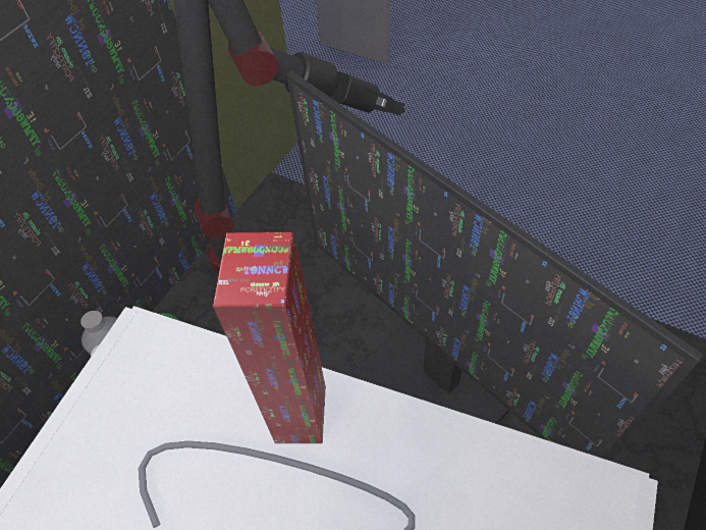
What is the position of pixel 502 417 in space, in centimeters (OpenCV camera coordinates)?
(22.9, 23.3, 93.4)

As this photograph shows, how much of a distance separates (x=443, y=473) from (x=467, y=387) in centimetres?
52.5

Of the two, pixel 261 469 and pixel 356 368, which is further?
pixel 356 368

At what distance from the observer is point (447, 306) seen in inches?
29.92

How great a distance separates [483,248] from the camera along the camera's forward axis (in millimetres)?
624

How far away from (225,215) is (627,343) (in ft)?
2.206

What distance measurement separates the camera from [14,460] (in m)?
1.139

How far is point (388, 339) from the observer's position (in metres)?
1.020

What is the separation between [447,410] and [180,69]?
0.908 meters

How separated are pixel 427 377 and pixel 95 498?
605 mm

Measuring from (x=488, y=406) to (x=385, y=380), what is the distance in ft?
0.538

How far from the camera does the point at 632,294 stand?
1968mm

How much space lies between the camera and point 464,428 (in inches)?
18.49

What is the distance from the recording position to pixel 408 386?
968mm

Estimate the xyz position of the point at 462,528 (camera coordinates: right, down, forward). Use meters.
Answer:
(0.076, 0.184, 0.427)

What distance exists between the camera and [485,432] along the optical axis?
1.531 feet

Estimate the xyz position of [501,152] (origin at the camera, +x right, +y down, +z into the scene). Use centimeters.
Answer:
(57.2, -43.2, 237.3)

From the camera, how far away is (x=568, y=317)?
0.582 m

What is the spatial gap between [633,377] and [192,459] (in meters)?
0.393
